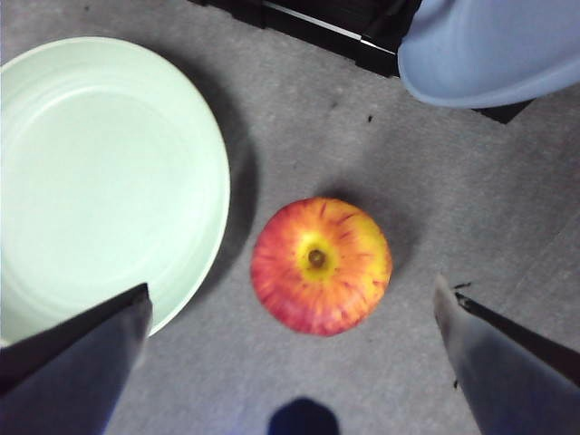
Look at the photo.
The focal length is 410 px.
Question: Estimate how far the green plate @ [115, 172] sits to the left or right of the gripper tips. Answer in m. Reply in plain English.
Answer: Measured sideways from the fingers, the position of the green plate @ [115, 172] is 0.121 meters to the left.

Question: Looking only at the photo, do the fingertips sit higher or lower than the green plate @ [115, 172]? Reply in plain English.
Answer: In the photo, the fingertips appear lower than the green plate @ [115, 172].

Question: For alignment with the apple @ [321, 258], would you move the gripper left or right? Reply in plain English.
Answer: To reach the apple @ [321, 258], the hand has to go right.

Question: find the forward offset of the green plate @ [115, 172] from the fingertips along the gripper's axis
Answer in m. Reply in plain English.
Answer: Along the tool axis, the green plate @ [115, 172] sits beyond the tool tip by 0.152 meters.

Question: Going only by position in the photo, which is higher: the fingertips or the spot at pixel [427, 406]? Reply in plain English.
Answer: The fingertips are higher in the photo.

